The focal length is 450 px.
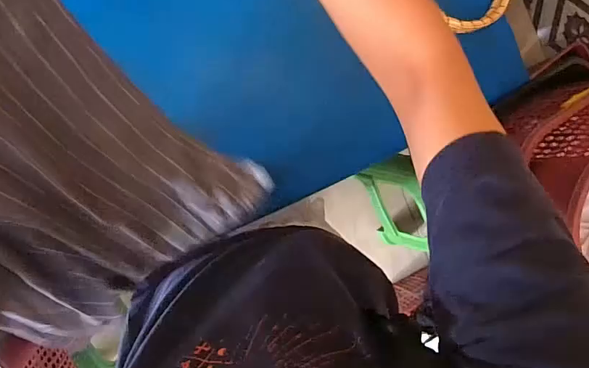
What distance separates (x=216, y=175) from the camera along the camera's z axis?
0.585 m

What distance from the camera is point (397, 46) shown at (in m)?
0.296

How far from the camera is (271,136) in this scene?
58.8cm

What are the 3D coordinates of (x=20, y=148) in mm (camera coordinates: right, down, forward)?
(-258, -24, 367)

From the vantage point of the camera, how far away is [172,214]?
57.4 centimetres

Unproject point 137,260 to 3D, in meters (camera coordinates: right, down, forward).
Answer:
(-0.213, 0.110, 0.584)

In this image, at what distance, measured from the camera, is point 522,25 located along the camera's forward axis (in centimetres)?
152.7

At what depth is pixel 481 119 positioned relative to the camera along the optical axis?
11.40 inches

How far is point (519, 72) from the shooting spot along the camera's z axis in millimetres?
739

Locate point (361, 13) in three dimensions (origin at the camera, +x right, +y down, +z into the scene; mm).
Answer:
(47, -118, 295)

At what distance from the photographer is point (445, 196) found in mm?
254

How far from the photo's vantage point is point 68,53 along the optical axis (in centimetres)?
38.8
